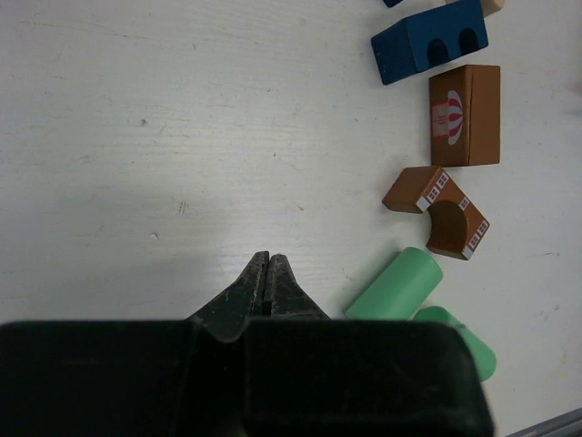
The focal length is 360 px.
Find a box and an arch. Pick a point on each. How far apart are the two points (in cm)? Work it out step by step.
Box: at (466, 93), depth ~ 21.0 cm
Arch: at (437, 52), depth ~ 20.5 cm
Gap in the image plane ~ 2.9 cm
Depth gap = 21.0 - 20.5 = 0.5 cm
Distance = sqrt(gap in the image plane**2 + depth gap**2) = sqrt(2.9**2 + 0.5**2) = 2.9 cm
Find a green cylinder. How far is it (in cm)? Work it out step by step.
Pixel: (401, 289)
Edge pixels: (378, 277), (415, 311)
Apparent size = sqrt((415 - 378)**2 + (311 - 277)**2) = 50 px
Physical size ~ 2.9 cm
Distance from the camera = focal length * physical size / apparent size = 360 * 2.9 / 50 = 20.9 cm
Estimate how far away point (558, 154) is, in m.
0.29
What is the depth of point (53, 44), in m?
0.16
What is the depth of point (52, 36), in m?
0.16
